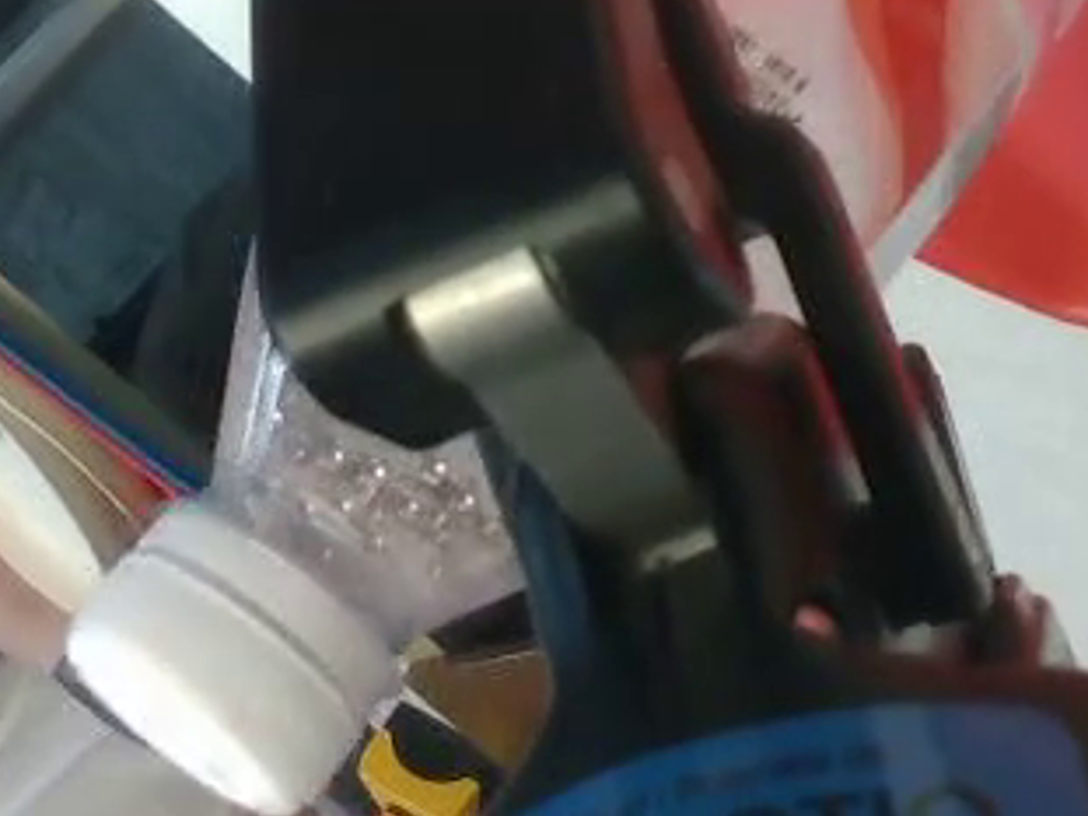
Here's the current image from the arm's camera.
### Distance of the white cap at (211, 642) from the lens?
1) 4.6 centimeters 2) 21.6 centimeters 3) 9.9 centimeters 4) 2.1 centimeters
2) 21.6 centimeters

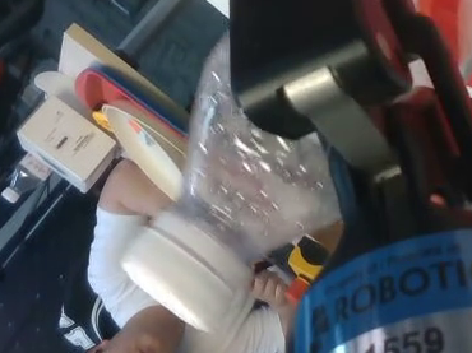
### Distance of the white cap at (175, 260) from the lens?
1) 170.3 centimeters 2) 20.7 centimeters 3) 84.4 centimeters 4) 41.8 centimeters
2) 20.7 centimeters

